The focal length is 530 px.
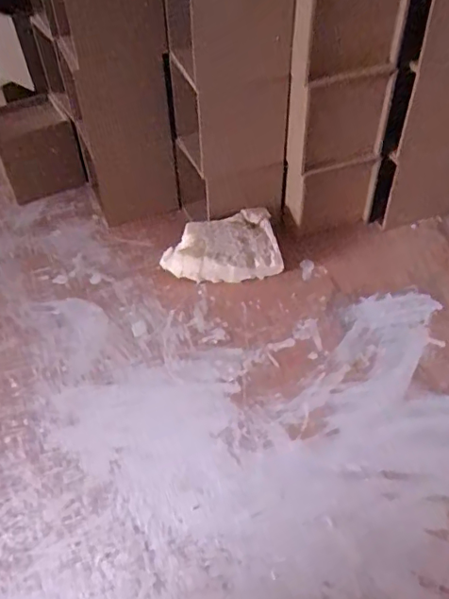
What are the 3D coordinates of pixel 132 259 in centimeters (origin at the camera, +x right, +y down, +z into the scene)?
(-12.4, -5.4, 71.4)

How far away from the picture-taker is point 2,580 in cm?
43.0

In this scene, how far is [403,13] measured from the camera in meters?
0.538

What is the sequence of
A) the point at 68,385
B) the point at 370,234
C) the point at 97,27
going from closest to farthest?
the point at 68,385 < the point at 97,27 < the point at 370,234

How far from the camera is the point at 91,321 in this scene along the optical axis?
63.5 cm

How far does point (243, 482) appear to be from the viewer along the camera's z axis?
48.2cm

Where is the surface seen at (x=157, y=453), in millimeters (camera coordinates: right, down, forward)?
(-64, 148, 505)

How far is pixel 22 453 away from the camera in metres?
0.511

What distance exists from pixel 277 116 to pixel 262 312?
11.13 inches

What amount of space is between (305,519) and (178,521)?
11.0cm

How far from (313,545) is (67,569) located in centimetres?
20.5

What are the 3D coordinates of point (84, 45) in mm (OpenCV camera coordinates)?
(-178, -322, 678)

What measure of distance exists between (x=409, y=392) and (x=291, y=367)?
12.4 cm

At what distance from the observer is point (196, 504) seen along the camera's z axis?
1.533 ft

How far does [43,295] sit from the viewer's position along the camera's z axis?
0.675 meters

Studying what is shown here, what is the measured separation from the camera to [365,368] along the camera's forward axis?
0.565m

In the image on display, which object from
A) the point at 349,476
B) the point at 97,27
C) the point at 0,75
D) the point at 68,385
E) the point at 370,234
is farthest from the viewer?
the point at 0,75

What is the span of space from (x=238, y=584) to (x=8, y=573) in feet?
0.628

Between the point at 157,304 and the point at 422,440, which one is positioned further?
the point at 157,304

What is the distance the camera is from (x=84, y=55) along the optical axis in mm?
692

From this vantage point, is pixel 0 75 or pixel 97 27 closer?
pixel 97 27

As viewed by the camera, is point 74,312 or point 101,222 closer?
point 74,312

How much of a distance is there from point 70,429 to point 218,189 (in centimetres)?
42.7
